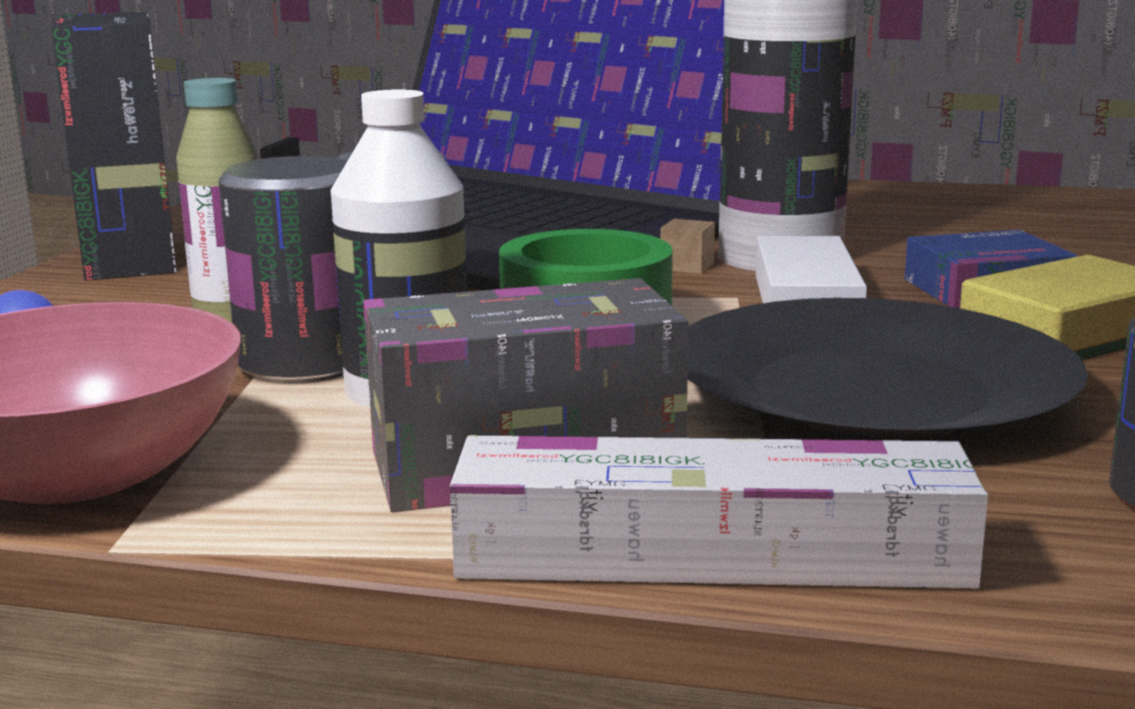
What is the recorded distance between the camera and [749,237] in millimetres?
929

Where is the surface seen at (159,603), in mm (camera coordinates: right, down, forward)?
(-162, 99, 540)

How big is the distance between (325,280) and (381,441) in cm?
15.5

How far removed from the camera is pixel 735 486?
1.631ft

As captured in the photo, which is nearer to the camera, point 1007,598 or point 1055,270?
point 1007,598

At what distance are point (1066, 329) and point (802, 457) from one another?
0.921 ft

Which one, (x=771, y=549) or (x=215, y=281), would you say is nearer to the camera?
(x=771, y=549)

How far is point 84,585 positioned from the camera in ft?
1.791

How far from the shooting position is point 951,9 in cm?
334.9

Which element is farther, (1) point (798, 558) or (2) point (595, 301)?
(2) point (595, 301)

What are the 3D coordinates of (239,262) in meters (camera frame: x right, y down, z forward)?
(-0.171, -0.048, 0.708)

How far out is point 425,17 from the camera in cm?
394.9

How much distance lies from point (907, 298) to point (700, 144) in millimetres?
260

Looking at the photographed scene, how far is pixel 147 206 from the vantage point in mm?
926

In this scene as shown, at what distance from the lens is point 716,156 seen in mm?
1053

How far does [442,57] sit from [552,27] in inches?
4.72

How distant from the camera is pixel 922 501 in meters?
0.492
